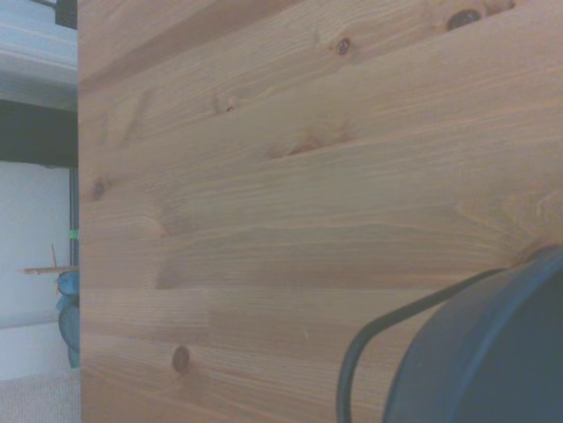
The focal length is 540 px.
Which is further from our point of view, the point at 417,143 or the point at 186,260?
the point at 186,260

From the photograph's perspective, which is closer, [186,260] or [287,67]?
[287,67]

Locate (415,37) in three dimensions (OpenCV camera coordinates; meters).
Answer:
(0.076, -0.099, 0.306)

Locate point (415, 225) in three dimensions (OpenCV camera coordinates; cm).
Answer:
(7.6, 0.6, 30.2)

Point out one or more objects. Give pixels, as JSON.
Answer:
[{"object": "bowl", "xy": [493, 352]}]

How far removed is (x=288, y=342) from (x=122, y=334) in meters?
0.225

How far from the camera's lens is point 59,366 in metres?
1.989

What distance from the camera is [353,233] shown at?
0.332m

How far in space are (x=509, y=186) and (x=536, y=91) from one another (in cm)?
4.6

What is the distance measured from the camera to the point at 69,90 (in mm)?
1887

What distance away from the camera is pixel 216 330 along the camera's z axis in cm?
42.3

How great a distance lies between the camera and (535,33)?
26.0cm

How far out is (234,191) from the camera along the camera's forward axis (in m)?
0.413

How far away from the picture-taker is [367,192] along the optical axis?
325 millimetres

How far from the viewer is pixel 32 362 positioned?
1.935m

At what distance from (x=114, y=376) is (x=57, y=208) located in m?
1.665

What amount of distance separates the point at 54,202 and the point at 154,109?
1706 mm

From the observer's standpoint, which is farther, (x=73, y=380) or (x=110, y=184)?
(x=73, y=380)
